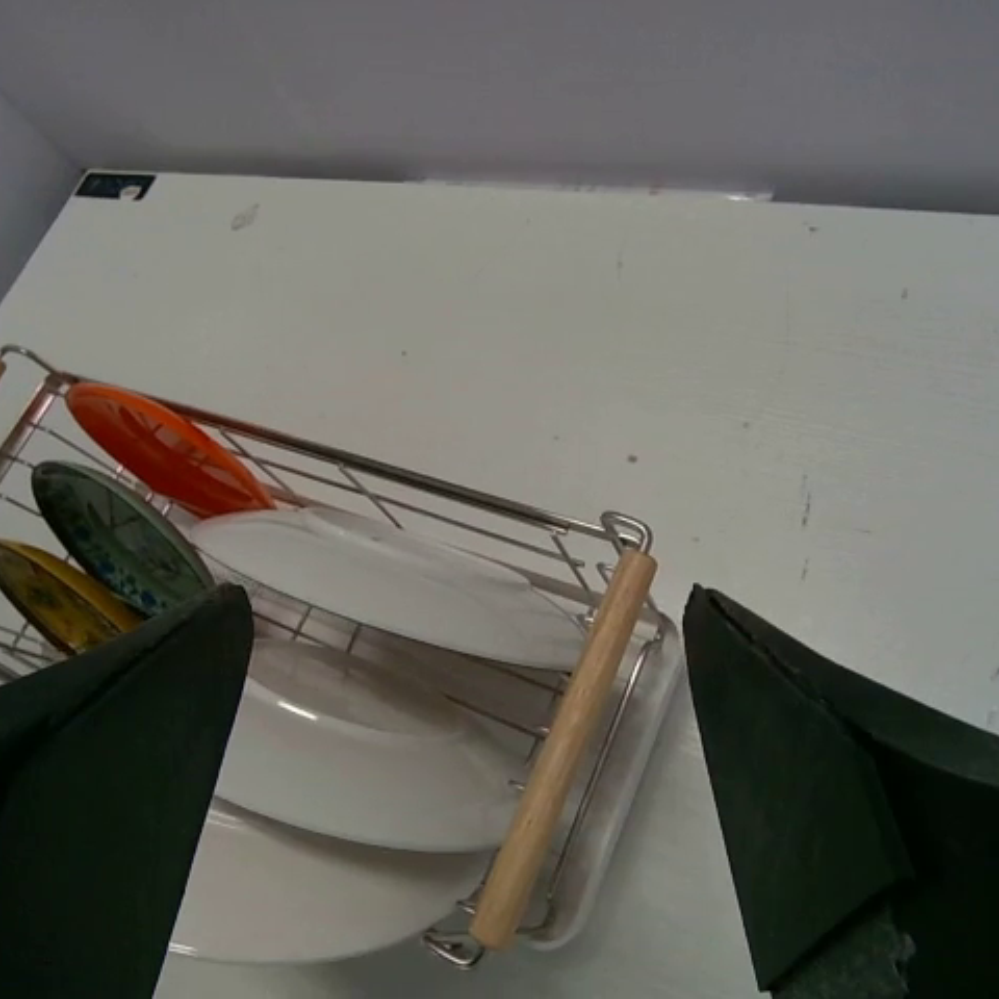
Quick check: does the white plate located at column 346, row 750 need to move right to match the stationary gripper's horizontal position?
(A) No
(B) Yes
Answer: (B)
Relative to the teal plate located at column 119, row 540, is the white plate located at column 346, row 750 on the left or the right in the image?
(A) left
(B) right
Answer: (B)
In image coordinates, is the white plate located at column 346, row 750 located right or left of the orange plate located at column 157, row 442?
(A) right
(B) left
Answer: (A)
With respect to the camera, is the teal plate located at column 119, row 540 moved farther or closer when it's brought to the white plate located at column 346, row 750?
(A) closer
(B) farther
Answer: (A)
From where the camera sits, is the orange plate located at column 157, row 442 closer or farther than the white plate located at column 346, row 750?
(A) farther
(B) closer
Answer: (A)
